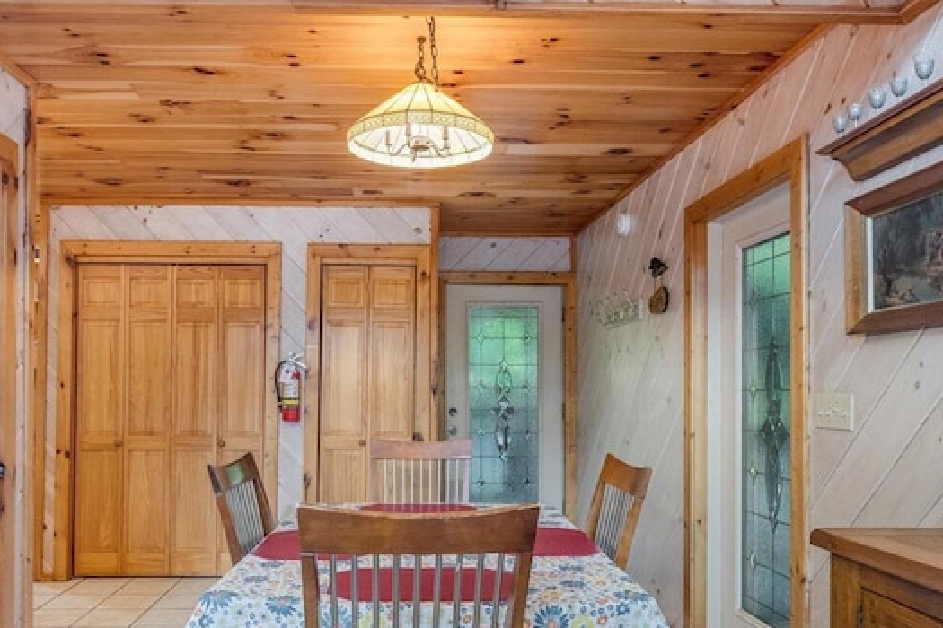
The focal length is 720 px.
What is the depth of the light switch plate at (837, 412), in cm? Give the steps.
Edge pixels: (813, 412), (855, 412)
True size: about 13.0 cm
Size in pixels = 855 - 813 = 42 px
Distance = focal length * true size / size in pixels = 720 * 13.0 / 42 = 222.9 cm
